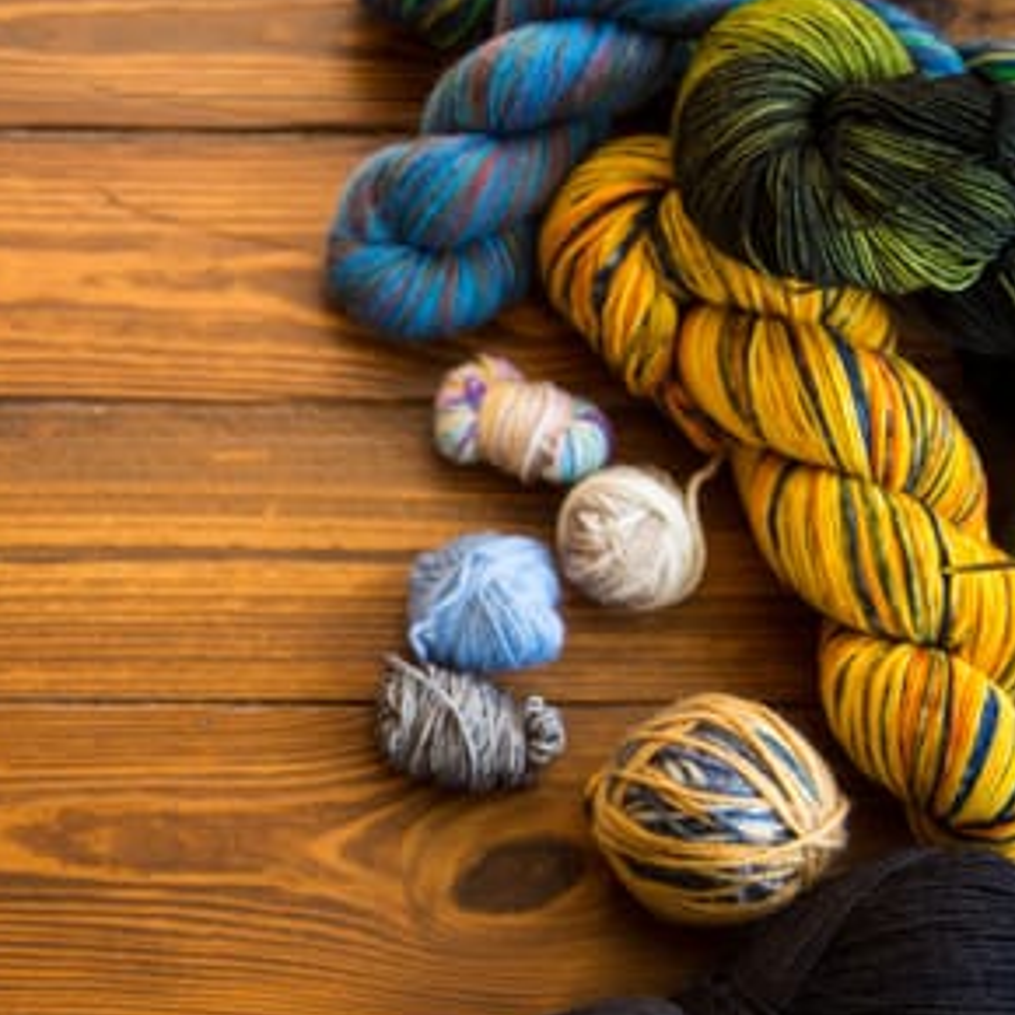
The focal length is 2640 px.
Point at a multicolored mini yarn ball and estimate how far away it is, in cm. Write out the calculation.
Position in the image: (715, 810)
Endpoints: (586, 806), (845, 817)
Apparent span = sqrt((845 - 586)^2 + (817 - 806)^2) = 259 px
Actual span ≈ 7.3 cm
Depth = focal length * actual span / apparent span = 2640 * 7.3 / 259 = 74.4 cm
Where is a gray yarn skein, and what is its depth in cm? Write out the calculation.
Position in the image: (463, 729)
Endpoints: (379, 705), (558, 754)
Apparent span = sqrt((558 - 379)^2 + (754 - 705)^2) = 186 px
Actual span ≈ 5.4 cm
Depth = focal length * actual span / apparent span = 2640 * 5.4 / 186 = 76.6 cm
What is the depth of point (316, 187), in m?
0.85
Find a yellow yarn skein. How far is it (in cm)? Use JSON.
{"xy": [834, 502], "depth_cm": 76.5}
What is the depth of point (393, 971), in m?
0.78
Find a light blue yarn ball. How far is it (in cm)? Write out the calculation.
Position in the image: (484, 603)
Endpoints: (411, 607), (558, 600)
Apparent span = sqrt((558 - 411)^2 + (607 - 600)^2) = 147 px
Actual span ≈ 4.3 cm
Depth = focal length * actual span / apparent span = 2640 * 4.3 / 147 = 77.2 cm
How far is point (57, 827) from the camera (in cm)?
79.4
